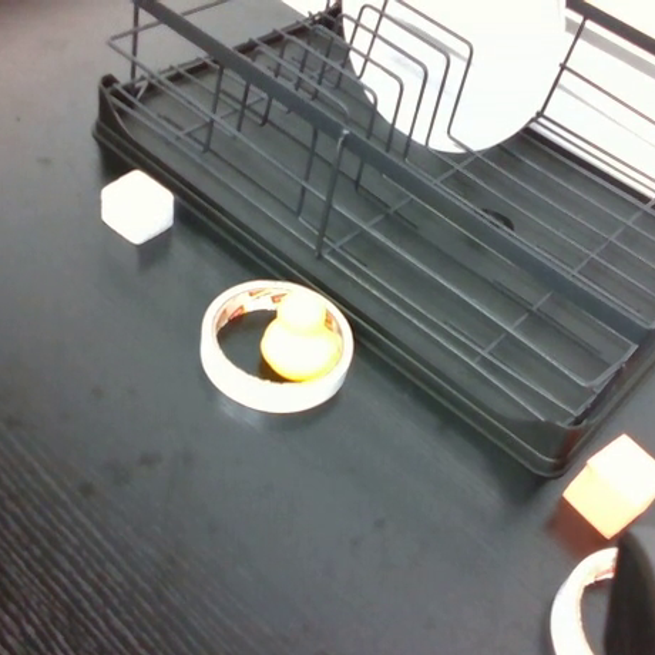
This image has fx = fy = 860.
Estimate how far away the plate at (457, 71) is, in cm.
72.3
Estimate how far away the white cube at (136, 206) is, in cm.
55.7
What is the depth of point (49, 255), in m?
0.562
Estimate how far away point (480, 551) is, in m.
0.490
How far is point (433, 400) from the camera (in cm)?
55.3
